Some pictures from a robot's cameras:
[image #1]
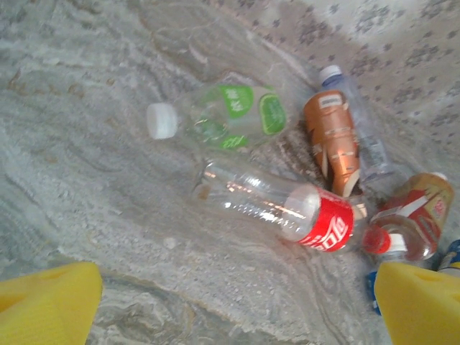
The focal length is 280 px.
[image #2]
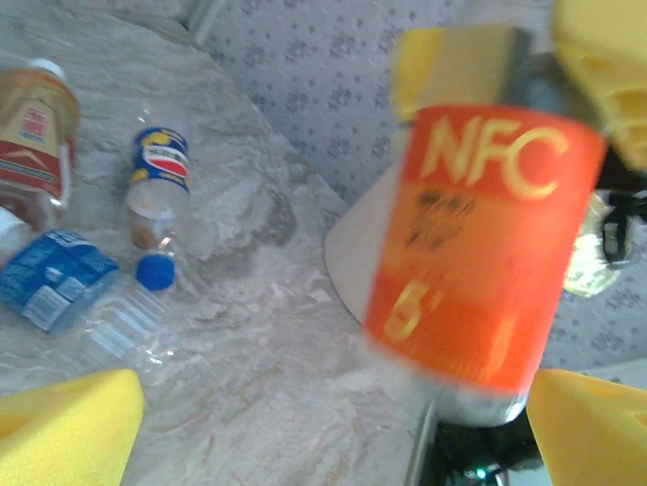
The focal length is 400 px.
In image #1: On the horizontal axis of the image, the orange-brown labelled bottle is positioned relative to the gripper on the right.
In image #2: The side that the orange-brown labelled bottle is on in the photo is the left.
